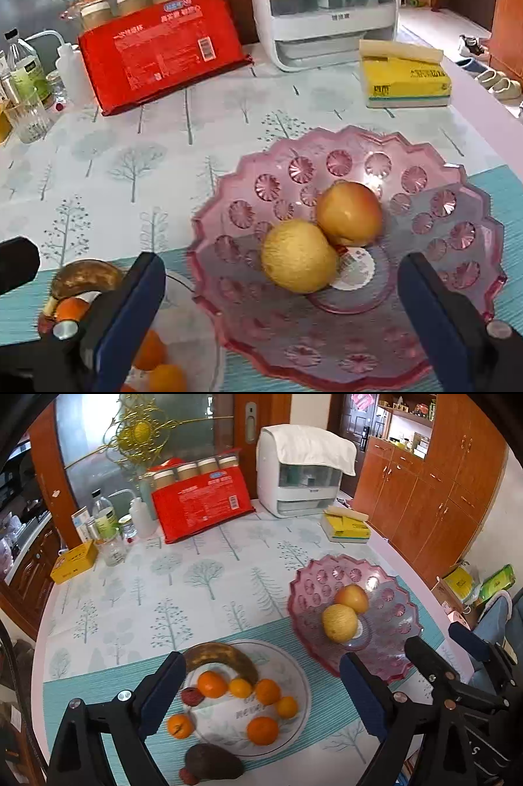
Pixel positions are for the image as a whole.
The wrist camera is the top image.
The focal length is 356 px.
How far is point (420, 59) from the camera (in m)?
0.510
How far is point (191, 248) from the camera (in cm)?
29.1
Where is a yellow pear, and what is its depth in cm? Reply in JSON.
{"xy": [296, 254], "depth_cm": 27.6}
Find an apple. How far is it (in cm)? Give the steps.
Position in the image: (350, 214)
Edge pixels: (316, 214), (382, 212)
Span in pixels = sqrt((382 - 316)^2 + (214 - 212)^2) = 66 px
Real span: about 6.2 cm
Depth = focal length * real span / span in pixels = 356 * 6.2 / 66 = 33.4 cm
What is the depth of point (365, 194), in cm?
32.2
